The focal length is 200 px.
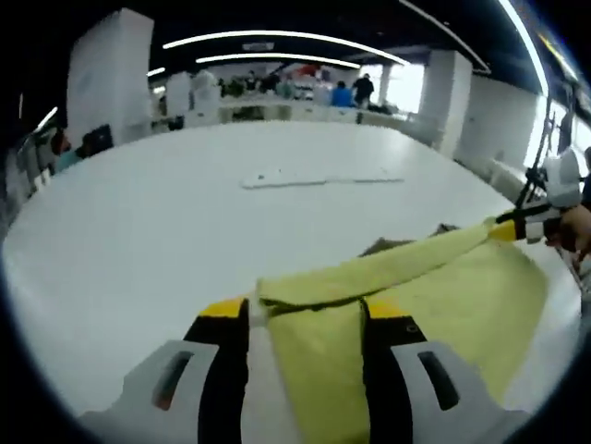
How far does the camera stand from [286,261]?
0.556ft

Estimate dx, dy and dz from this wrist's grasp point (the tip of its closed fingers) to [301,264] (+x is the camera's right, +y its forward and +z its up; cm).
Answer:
(0.1, 4.4, 1.1)

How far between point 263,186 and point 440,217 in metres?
0.27

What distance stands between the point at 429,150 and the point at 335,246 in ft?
2.42

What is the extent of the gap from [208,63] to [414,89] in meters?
6.10

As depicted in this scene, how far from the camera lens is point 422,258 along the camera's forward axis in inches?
6.28

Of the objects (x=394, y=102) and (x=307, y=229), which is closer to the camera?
(x=307, y=229)

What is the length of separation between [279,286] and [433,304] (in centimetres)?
12.8

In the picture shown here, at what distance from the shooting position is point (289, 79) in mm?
5116

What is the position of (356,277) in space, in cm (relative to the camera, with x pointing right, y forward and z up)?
(4.0, 13.9, -4.5)

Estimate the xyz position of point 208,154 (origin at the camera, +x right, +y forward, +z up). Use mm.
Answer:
(-219, 399, 148)

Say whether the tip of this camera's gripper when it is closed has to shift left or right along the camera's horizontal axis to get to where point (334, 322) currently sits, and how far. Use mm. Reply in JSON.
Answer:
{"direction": "right", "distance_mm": 23}

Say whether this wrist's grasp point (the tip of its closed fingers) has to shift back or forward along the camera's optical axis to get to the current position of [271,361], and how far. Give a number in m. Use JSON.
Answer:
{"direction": "back", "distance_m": 0.026}

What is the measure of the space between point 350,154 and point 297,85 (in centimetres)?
631.2

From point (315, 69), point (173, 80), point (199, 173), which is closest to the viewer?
point (199, 173)

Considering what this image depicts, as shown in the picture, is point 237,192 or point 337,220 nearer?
point 337,220

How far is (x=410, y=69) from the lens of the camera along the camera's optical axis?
12.300 ft

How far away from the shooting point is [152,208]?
219 mm

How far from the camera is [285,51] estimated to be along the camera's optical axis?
4.46 meters

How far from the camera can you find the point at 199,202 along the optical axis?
23.7cm

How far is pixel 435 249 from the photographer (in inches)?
6.63

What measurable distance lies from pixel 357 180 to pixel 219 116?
6.358 feet

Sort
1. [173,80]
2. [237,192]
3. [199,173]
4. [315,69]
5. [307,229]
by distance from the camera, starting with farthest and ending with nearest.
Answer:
[315,69] > [173,80] > [199,173] > [237,192] > [307,229]

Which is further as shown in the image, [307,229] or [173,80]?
[173,80]

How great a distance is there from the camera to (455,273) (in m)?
0.15

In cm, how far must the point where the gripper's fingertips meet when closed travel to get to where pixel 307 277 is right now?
1.4

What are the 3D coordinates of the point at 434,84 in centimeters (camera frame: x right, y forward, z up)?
(291.1, 285.4, 295.7)
